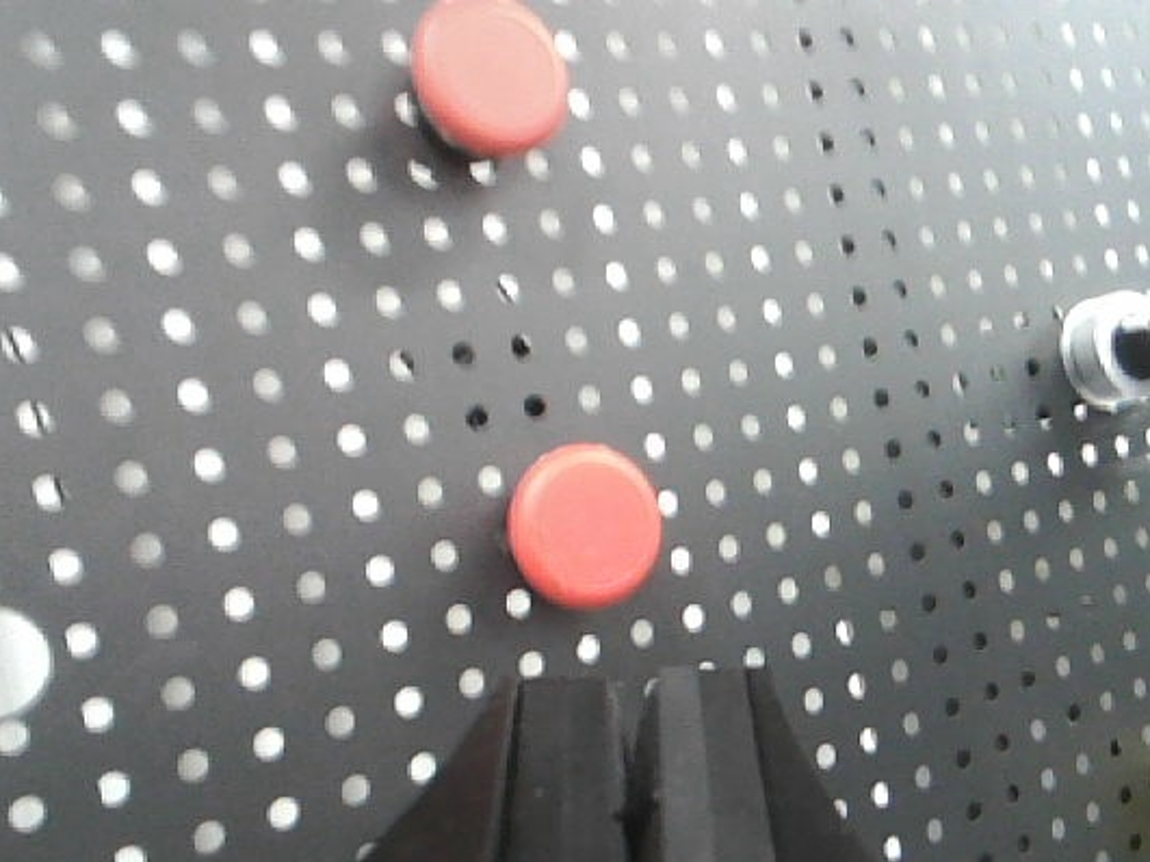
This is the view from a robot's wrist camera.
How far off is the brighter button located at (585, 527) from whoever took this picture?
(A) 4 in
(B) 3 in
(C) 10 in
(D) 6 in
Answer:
(C) 10 in
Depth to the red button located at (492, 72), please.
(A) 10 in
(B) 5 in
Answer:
(A) 10 in
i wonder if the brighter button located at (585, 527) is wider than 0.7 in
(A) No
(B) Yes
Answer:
(B) Yes
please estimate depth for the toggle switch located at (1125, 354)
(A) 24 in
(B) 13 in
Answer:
(B) 13 in
